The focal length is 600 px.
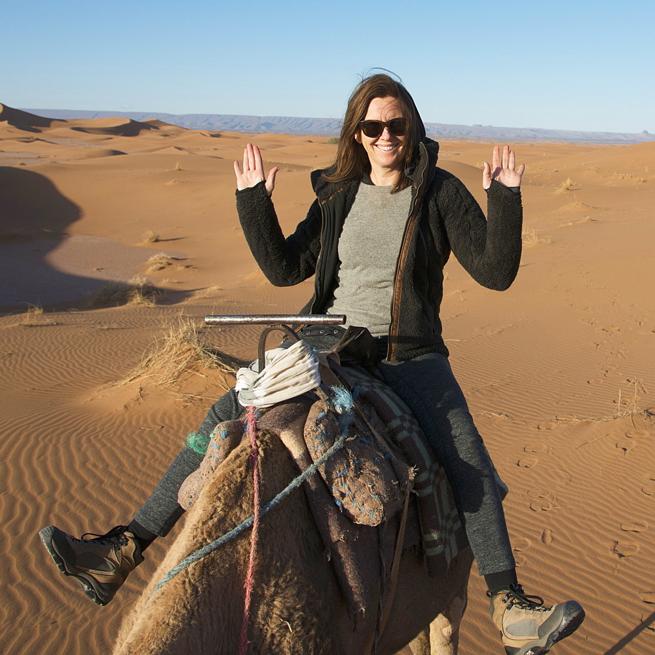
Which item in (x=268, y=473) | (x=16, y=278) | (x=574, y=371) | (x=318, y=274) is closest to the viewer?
(x=268, y=473)

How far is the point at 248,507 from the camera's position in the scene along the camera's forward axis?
1706mm

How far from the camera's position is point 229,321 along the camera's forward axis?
2176mm

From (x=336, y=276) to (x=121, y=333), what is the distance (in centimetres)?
982

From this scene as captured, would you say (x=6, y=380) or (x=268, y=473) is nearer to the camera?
(x=268, y=473)

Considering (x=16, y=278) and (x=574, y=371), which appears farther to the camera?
(x=16, y=278)

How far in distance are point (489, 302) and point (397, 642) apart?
1206cm

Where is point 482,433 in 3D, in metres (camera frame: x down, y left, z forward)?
(1.34, -1.96, 7.59)

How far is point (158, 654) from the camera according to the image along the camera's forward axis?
4.53 feet

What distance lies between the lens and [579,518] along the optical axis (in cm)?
574

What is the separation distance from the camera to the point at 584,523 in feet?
18.6

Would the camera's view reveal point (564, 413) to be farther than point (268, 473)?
Yes

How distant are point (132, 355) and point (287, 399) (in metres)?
8.96

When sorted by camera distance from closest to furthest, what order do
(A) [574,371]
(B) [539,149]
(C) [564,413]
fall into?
(C) [564,413] < (A) [574,371] < (B) [539,149]

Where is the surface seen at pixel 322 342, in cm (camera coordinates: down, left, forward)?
(6, 2, 257)

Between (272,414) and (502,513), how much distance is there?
3.60 feet

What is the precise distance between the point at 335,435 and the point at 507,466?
5313 mm

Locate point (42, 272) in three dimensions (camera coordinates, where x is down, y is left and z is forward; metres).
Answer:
(-1.89, 9.75, 20.47)

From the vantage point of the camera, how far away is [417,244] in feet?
8.71

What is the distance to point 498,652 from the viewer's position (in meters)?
4.25

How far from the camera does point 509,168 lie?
2621 mm

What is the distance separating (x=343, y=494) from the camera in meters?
1.88

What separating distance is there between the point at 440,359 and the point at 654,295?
11450 millimetres
